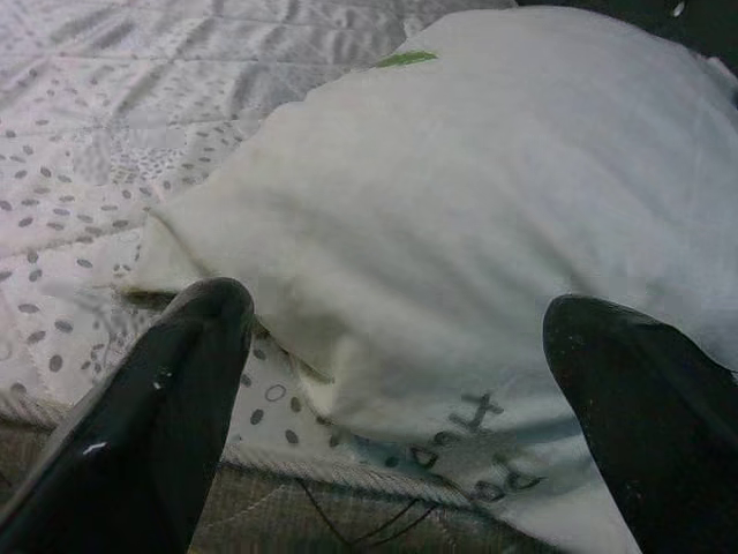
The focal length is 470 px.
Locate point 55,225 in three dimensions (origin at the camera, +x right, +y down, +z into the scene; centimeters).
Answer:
(-18.0, -2.9, 26.4)

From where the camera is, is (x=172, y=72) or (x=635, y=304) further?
(x=172, y=72)

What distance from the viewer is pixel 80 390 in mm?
209

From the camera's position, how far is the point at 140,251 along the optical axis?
0.267 m

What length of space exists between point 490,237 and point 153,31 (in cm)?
43.5

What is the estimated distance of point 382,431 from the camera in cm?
21.4

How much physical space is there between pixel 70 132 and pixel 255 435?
0.249 meters

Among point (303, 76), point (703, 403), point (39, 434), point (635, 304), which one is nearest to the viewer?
point (703, 403)

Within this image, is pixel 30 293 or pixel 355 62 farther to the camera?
pixel 355 62

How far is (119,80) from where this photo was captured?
378 mm

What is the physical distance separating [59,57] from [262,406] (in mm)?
337

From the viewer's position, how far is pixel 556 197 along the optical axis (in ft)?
0.620

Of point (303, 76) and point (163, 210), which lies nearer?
point (163, 210)

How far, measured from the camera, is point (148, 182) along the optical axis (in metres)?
0.312

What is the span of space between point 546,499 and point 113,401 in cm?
17.7

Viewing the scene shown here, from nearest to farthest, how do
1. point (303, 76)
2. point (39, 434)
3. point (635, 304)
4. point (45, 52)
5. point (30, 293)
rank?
point (635, 304) → point (39, 434) → point (30, 293) → point (45, 52) → point (303, 76)

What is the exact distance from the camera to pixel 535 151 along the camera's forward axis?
20.2 cm

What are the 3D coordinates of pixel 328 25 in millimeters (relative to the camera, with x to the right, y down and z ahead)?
(-64, -341, 634)

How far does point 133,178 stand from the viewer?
309 mm

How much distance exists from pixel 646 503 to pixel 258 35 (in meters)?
0.584

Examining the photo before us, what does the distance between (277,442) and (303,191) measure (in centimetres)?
12.0

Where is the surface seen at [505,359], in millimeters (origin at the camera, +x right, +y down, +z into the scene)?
(50, 31, 178)

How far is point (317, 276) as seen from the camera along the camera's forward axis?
0.658 ft
